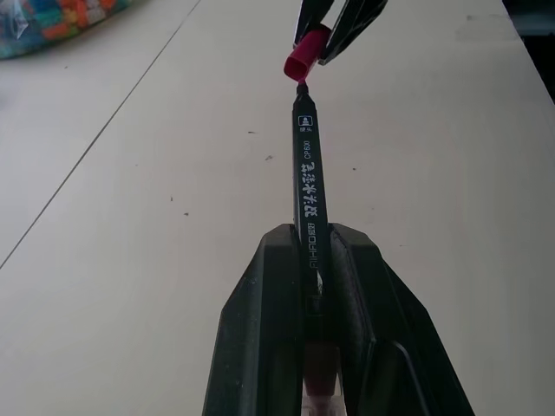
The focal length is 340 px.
Question: Of the two, the cap at 305,57 and the marker at 305,174, which is closest to the camera?
Answer: I'd say the marker.

Question: The spot at pixel 247,331: less than 2.7 cm from camera? (yes/no)
Answer: no

Question: Could you tell me how far apart the cap at 305,57 and the spot at pixel 338,264 really are? Report lengths in centimetres.
Answer: 8.8 cm or so.

Question: Give me the range from the camera to the spot at pixel 306,309. Report lengths in centimetres.
Answer: It's about 7.8 cm away.

Question: Roughly how far is the spot at pixel 319,392 from the marker at 305,174 in the actual scene? Report lengths in centimetres.
Answer: It's about 5.6 cm.

Question: Need depth of the spot at pixel 349,285 from the camera. Report lengths in centimetres.
Answer: 6.8 cm or so.

